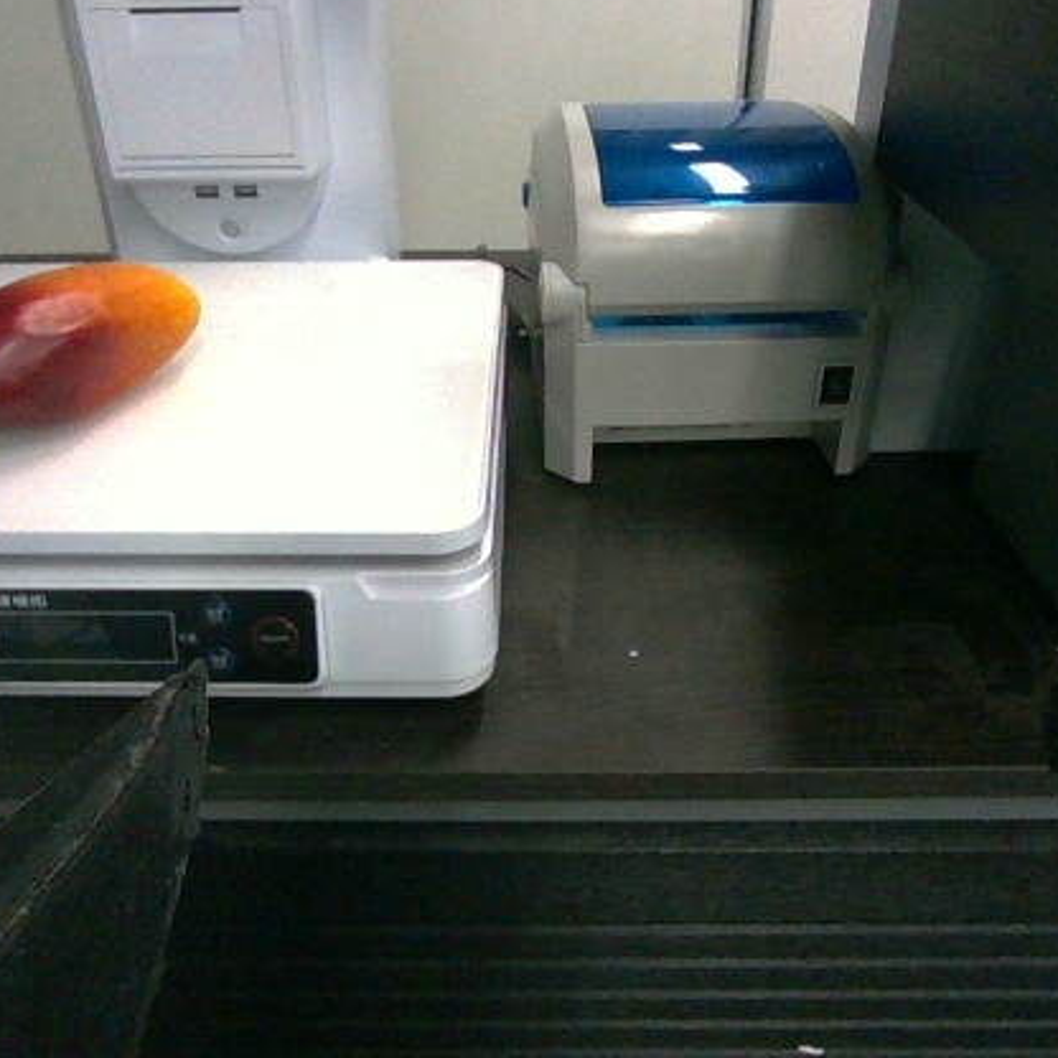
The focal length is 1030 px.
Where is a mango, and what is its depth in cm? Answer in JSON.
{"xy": [49, 342], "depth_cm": 39.0}
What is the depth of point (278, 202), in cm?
64.6
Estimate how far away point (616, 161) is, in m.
0.50
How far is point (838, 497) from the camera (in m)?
0.54
